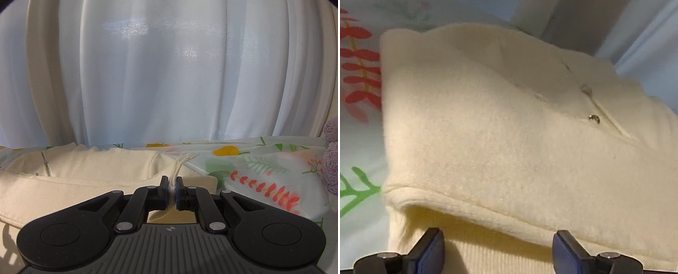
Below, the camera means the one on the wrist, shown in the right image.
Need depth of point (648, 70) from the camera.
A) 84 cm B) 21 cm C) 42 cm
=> C
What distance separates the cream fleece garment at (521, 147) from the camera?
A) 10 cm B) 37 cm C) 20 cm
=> C
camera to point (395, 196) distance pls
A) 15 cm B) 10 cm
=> A
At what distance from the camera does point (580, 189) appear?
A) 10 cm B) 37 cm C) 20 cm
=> C
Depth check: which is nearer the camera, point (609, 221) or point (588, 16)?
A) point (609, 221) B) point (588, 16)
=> A
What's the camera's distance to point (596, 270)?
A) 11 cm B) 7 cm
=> A
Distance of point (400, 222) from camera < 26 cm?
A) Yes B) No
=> A
